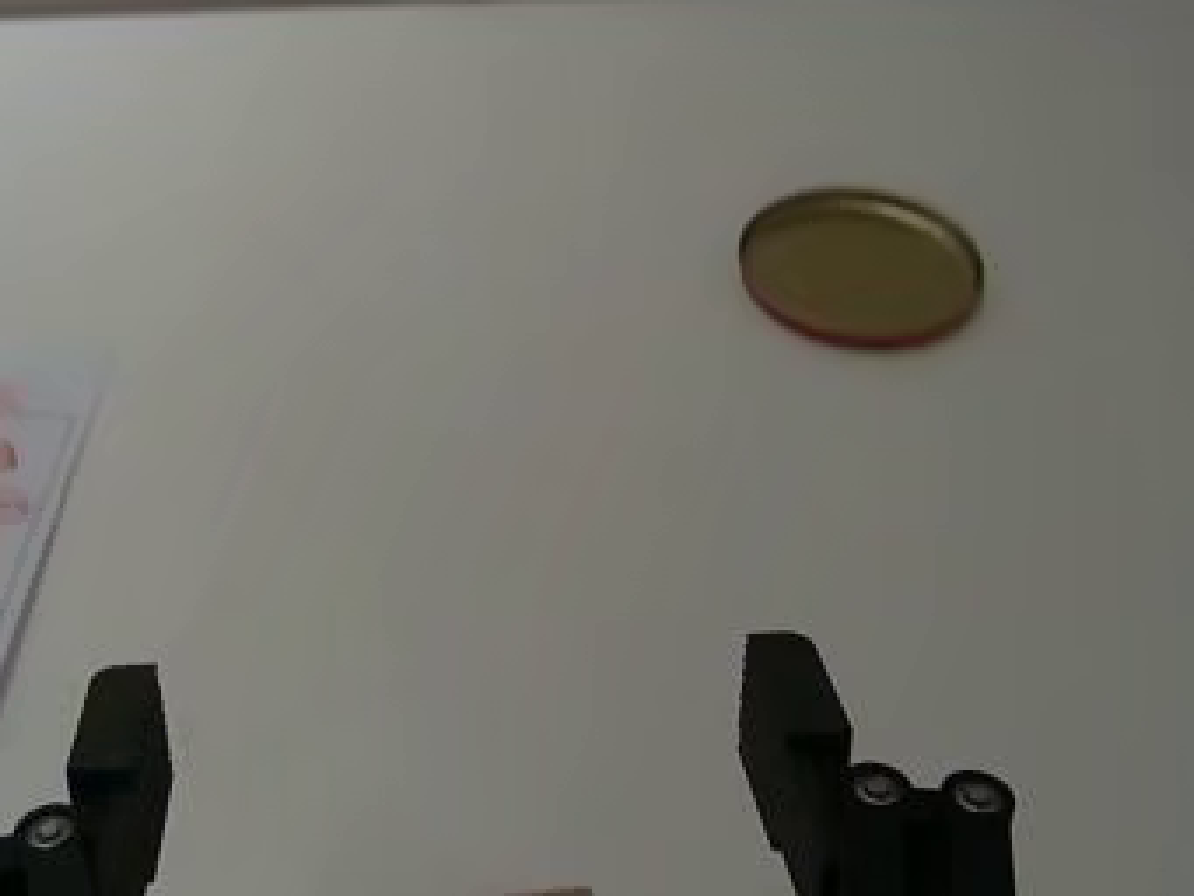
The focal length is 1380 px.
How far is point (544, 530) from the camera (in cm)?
34.8
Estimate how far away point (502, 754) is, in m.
0.31
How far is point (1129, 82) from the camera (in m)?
0.47
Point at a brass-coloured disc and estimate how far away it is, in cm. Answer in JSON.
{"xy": [859, 267], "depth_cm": 40.0}
